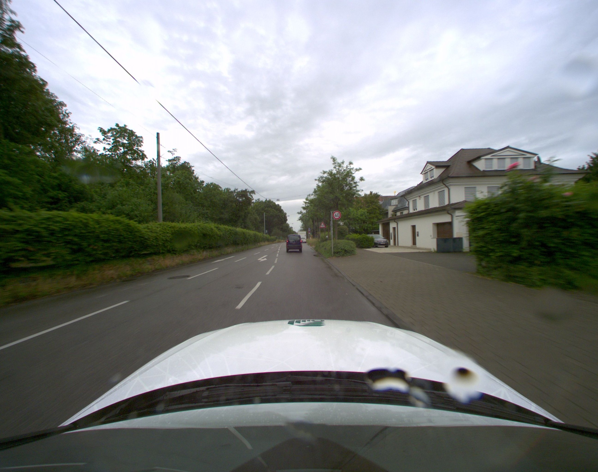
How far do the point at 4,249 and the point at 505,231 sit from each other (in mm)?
13981

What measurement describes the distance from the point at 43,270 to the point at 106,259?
233 cm

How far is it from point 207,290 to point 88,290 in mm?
4297

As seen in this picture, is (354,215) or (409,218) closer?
(409,218)

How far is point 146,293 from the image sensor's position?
641cm

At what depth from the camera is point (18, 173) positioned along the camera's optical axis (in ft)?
39.6

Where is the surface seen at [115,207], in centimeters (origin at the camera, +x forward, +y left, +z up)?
(1766, 1478, 214)

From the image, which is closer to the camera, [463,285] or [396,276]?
[463,285]

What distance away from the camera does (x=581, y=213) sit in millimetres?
5960

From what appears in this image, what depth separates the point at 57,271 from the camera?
7340 millimetres

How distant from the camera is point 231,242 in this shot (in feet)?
82.6

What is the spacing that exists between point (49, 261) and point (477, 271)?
44.9 feet

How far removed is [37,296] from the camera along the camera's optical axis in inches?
252

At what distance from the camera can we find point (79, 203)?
1620 centimetres

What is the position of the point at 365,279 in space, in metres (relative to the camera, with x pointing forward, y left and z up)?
(7.36, -2.06, -1.45)

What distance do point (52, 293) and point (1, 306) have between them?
1.13 meters

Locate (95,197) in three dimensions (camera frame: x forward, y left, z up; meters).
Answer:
(18.57, 17.22, 3.04)

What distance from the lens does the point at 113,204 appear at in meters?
17.3

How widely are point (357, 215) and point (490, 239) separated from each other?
3142cm

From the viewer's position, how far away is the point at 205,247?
1887cm

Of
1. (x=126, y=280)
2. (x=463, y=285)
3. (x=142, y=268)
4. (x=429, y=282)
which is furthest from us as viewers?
(x=142, y=268)

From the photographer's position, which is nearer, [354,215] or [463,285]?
[463,285]

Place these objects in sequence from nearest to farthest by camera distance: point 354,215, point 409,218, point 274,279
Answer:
1. point 274,279
2. point 409,218
3. point 354,215
